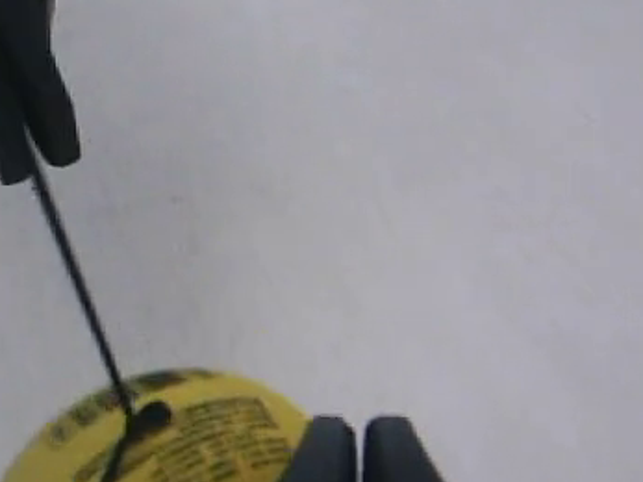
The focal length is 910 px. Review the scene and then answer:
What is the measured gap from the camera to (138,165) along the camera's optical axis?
13.34 inches

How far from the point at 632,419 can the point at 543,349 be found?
31 millimetres

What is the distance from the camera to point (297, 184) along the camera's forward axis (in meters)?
0.321

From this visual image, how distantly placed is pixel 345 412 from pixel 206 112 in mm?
161

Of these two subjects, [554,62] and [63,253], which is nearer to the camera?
[63,253]

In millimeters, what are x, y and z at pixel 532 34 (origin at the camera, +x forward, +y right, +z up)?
(382, 89, 87)

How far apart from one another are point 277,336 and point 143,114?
138 millimetres

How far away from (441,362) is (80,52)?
23.8cm

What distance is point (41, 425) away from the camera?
25.3cm

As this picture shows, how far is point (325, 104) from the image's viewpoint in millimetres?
358

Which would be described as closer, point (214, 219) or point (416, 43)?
point (214, 219)

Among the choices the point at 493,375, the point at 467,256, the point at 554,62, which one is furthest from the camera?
the point at 554,62

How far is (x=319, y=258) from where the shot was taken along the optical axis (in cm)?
29.0

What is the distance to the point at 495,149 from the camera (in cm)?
32.4

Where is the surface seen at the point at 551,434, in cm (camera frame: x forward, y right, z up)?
(23.1, 5.9, -5.0)

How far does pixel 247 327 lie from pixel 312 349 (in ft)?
0.073

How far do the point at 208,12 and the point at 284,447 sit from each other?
33.7cm

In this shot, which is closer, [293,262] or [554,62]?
[293,262]

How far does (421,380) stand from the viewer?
9.80 inches

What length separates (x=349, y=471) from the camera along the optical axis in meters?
0.099

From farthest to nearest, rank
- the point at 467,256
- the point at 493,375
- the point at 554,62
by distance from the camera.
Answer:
1. the point at 554,62
2. the point at 467,256
3. the point at 493,375

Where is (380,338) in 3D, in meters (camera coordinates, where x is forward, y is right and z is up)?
(0.262, 0.017, -0.028)

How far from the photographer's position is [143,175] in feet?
1.097
